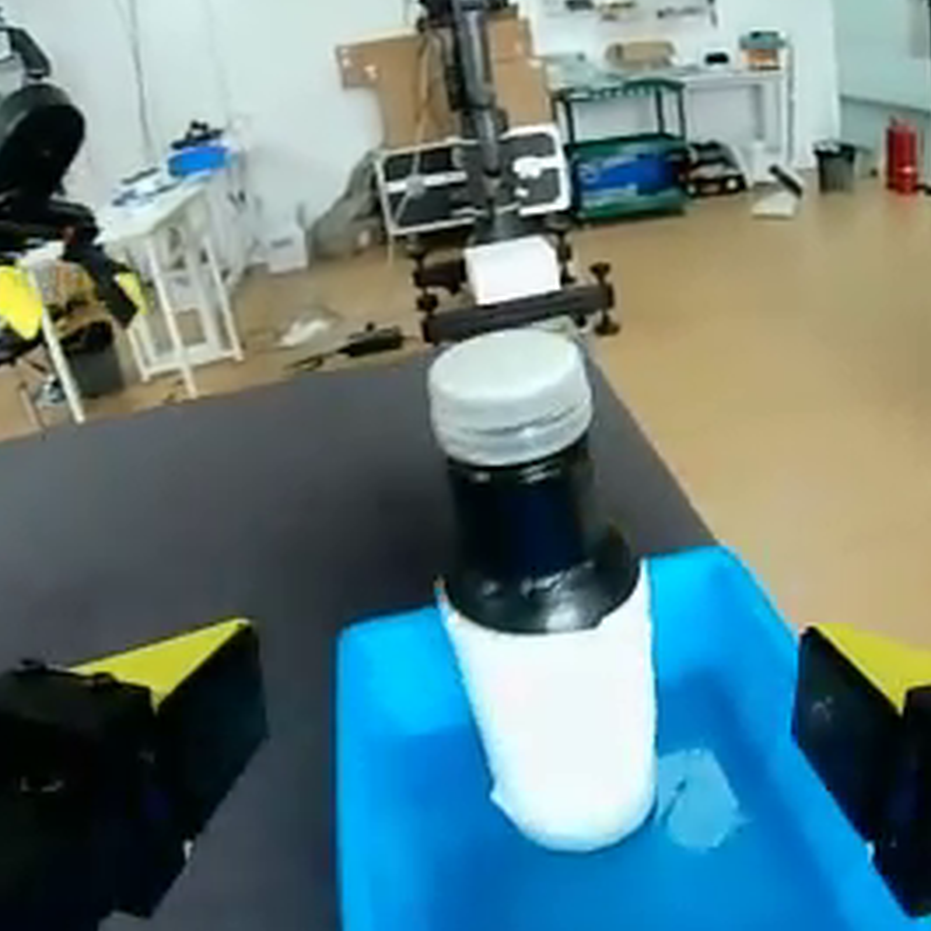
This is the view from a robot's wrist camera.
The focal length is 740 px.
Question: gripper aperture needed for the cap at (512, 400)? Reply in plain English.
Answer: Best guess: 3.6 cm.

Question: I'd like the distance from the camera to the cap at (512, 400). Reply in plain English.
Answer: Roughly 17.0 cm.

